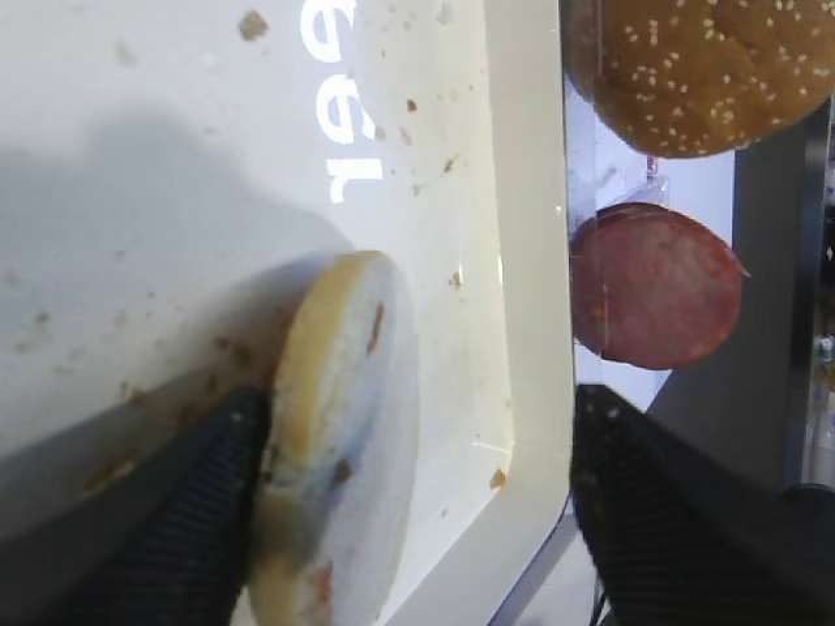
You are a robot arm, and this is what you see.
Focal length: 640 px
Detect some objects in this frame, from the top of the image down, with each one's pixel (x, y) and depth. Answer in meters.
1. sesame seed bun: [672, 78], 0.217 m
2. white plastic tray: [175, 175], 0.129 m
3. salami slice: [655, 288], 0.244 m

